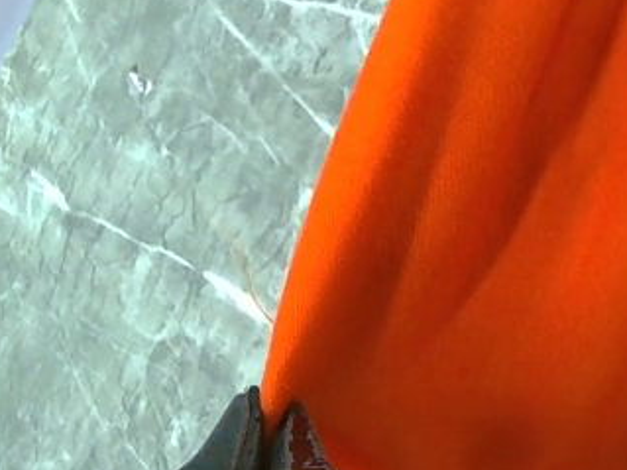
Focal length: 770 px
**Point <590, 42> — depth? No need to be exact. Tell me briefly.**
Estimated at 7 inches.

**How far into the scene is point <456, 343>, counting from the camera? No need to be exact. Tell me briefly.**
Roughly 7 inches from the viewpoint.

**camera to point <71, 99> distance pls
No need to be exact. Tell me briefly.**
13 inches or so.

**In this photo, does point <580, 95> lie less than 16 inches from the point the shot was taken from? (Y/N)**
Y

**What's the camera depth reading for point <441, 303>? No need to be exact. Tell me briefly.**
Somewhere near 7 inches.

**Order point <604, 372> and point <266, 347> by distance to the camera: which is closest? Answer in a sentence.**
It looks like point <604, 372> is nearer.

